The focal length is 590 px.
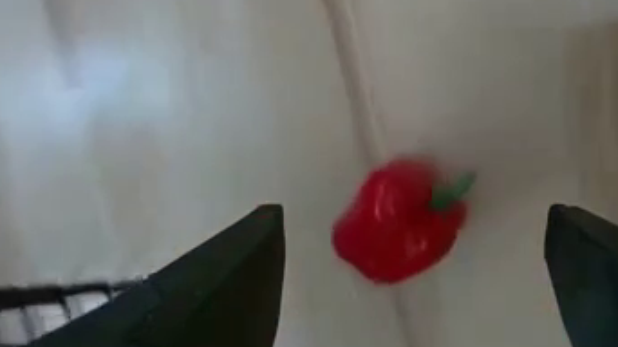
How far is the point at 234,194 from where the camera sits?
0.19 metres

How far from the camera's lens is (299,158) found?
0.18 meters

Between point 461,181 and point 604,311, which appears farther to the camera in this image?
point 461,181

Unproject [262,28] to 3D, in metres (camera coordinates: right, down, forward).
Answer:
(-0.013, -0.043, 0.173)

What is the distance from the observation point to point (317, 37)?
16.5 cm

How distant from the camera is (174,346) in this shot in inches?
2.50

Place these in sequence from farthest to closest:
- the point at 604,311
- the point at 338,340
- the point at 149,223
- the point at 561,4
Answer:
the point at 149,223 → the point at 338,340 → the point at 561,4 → the point at 604,311

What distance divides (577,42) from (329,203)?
8.3 cm

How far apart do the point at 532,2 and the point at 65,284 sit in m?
0.21

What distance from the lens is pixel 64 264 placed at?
0.25 meters

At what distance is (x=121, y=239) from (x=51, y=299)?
0.181 feet

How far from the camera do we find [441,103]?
0.15m

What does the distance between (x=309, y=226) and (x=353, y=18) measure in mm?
64

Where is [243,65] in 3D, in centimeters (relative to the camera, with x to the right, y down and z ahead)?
(-2.0, -3.3, 18.0)

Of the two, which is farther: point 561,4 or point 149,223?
point 149,223

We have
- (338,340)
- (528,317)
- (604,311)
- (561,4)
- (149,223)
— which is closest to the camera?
(604,311)

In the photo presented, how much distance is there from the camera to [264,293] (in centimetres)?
9.4

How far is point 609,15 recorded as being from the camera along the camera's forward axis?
12.4cm

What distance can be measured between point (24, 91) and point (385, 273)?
0.17 metres

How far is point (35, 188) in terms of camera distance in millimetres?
247

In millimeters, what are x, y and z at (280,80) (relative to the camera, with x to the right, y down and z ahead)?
(-8, -28, 174)

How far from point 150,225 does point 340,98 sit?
0.09 metres

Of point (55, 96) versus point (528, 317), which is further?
point (55, 96)
